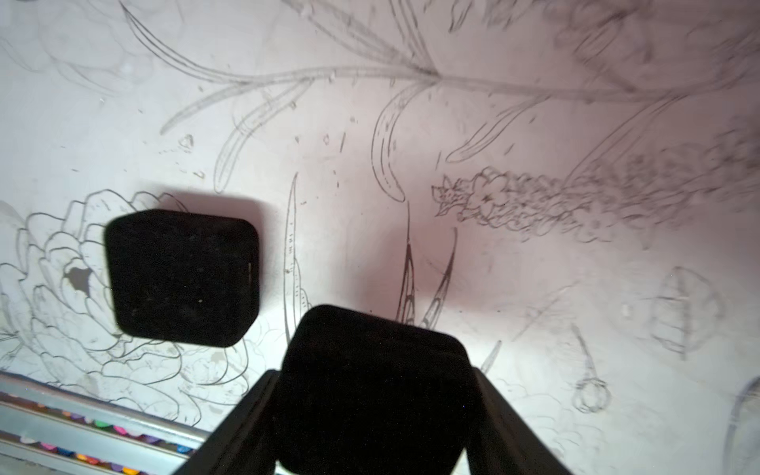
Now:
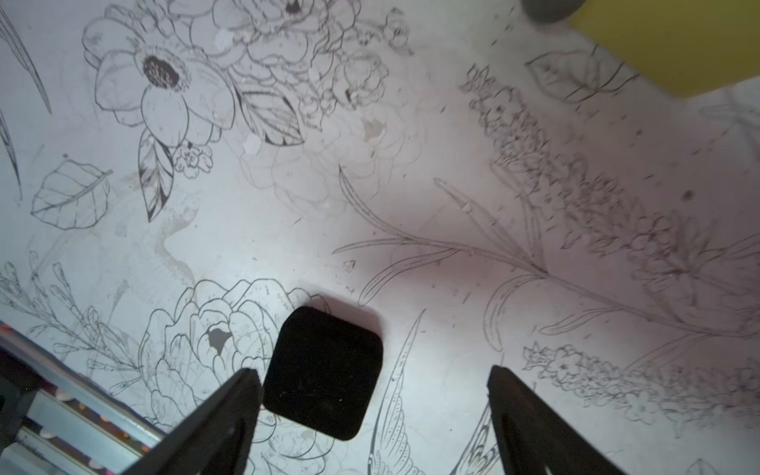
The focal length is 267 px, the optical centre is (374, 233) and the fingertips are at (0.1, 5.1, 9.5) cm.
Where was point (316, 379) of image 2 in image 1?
[163, 284]
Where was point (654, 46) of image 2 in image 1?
out of view
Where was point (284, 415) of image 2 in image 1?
[152, 337]
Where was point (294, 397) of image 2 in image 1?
[148, 312]
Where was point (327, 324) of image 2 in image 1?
[151, 216]
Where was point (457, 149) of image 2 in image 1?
out of view
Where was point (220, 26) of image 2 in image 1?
out of view
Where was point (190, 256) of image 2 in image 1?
[3, 190]
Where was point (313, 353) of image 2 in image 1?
[149, 254]
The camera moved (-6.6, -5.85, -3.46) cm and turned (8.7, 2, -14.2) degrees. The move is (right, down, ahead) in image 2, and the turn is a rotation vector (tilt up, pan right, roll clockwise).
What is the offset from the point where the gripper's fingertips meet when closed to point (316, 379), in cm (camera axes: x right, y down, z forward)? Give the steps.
Match in image 1: (163, 284)
Lens distortion: small
Corrected for the turn = (163, 284) rotated by (-8.7, -2, 14.2) degrees = (130, 271)
Shift in x = 130 - 316 = -186 px
Pixels from centre = 130 - 374 = -244 px
Depth = (focal length * move right - pixels from centre * move ahead) / shift = (267 * (-6.6) - (-244) * (-3.46)) / (-186) = (-1762.2 - 844.24) / (-186) = -2606.44 / (-186) = 14.0 cm
Right of the camera ~ -3.0 cm
Down from the camera ~ 7.2 cm
From the fingertips = (right, down, depth) - fingertips = (-3.0, 7.2, 14.0) - (0.1, 5.1, 9.5) = (-3.1, 2.1, 4.5) cm
Between the fingers? no
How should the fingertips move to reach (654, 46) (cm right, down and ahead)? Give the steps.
Match in image 1: out of view, so can't triangulate
Depth ~ 13.2 cm
Right of the camera ~ 13.9 cm
Down from the camera ~ -8.6 cm
From the fingertips = (right, down, depth) - fingertips = (13.9, -8.6, 13.2) - (0.1, 5.1, 9.5) = (13.8, -13.7, 3.7) cm
Between the fingers? no
